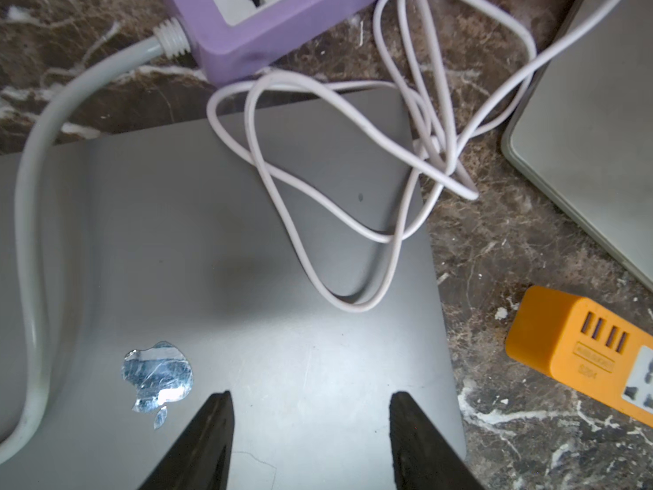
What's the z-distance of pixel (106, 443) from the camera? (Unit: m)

About 0.132 meters from the camera.

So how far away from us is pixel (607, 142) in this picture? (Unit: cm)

That's 20.1 centimeters.

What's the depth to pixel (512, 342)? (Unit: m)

About 0.203 meters from the camera.

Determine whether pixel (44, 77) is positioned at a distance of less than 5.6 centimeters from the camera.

No.

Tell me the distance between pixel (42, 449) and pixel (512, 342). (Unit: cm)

Looks like 26.2 centimeters.

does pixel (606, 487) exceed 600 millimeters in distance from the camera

No.

